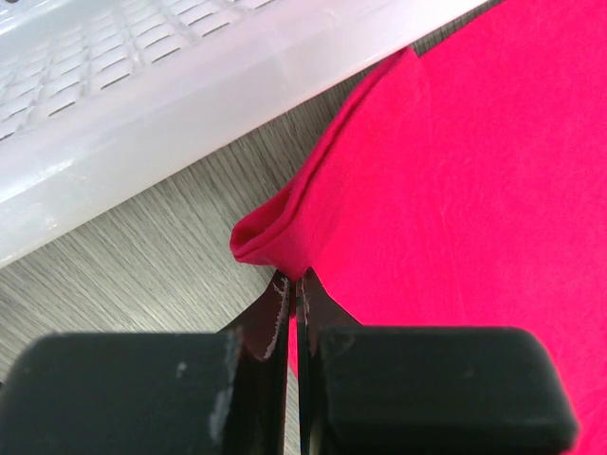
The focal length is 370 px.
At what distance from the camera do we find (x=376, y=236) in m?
0.205

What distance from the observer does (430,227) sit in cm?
21.7

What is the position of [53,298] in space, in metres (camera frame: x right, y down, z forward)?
(-0.115, 0.031, 0.168)

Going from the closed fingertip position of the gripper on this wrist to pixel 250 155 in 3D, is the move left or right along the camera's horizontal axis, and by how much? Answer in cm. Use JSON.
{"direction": "left", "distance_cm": 2.2}

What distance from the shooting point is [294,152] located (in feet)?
0.588

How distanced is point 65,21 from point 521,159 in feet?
0.769

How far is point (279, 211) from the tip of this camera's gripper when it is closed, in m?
0.033

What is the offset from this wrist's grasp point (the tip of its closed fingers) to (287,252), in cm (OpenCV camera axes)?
(-0.4, -0.9, 0.5)

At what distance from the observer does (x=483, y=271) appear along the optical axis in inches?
9.65

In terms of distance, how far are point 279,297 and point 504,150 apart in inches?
7.02

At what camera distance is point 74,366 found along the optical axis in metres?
0.032

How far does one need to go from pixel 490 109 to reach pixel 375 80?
0.249ft

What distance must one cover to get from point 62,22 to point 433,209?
0.618 feet

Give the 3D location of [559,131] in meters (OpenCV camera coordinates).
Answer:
(0.155, -0.060, 0.225)

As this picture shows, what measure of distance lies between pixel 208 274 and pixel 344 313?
11.2 cm

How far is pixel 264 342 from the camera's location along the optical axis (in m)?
0.074

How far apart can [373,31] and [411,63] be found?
129 millimetres

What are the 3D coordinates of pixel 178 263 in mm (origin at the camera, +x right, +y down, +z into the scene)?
(-62, 17, 182)

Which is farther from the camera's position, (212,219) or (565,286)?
(565,286)

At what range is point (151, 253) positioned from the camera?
0.575 ft

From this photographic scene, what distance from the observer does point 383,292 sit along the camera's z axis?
0.221 m

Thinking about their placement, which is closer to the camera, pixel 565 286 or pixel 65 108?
pixel 65 108

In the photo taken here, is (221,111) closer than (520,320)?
Yes

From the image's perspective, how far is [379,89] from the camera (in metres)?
0.174

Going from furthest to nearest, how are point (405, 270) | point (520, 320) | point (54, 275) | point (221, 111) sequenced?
point (520, 320) → point (405, 270) → point (54, 275) → point (221, 111)

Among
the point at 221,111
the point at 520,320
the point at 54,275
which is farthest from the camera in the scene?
the point at 520,320

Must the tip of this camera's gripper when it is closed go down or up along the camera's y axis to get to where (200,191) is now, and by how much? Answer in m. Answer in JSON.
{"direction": "up", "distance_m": 0.036}
